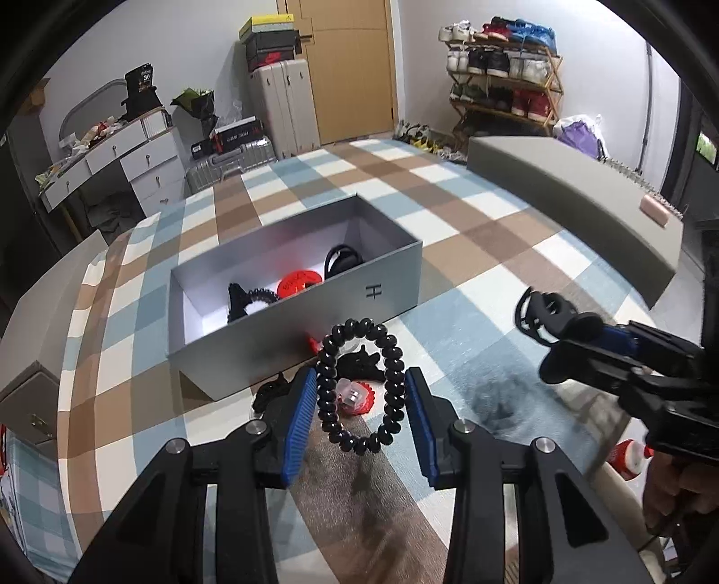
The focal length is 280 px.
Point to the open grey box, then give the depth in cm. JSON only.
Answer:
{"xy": [396, 274], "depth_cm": 18.9}

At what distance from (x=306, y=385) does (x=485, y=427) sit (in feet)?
0.412

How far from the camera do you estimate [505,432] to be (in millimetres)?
151

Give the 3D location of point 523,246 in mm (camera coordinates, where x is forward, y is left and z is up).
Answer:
(272, -186, 69)

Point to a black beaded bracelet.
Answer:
[360,387]

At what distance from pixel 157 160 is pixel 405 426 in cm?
170.1

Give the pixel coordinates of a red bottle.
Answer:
[629, 454]

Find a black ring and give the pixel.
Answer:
(342,258)

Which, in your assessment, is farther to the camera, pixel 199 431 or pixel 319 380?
pixel 199 431

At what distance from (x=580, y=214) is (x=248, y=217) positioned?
0.483m

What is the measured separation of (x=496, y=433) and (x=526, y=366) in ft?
0.198

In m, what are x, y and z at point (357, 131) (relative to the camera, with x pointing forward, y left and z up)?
(2.002, 0.027, 1.483)

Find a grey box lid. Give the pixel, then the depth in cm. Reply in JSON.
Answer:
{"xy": [571, 193], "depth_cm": 28.7}

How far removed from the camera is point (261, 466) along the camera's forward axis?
0.212 feet

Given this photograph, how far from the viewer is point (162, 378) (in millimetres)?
197

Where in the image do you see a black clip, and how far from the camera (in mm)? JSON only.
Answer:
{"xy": [360, 364], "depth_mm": 182}

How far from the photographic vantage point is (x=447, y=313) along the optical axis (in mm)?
221

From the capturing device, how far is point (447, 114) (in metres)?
1.640

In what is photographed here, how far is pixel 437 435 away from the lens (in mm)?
75

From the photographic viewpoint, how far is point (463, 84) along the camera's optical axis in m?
1.150

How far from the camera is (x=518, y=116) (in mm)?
958

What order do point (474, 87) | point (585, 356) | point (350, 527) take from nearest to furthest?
point (585, 356), point (350, 527), point (474, 87)

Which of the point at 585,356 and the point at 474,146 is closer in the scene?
the point at 585,356
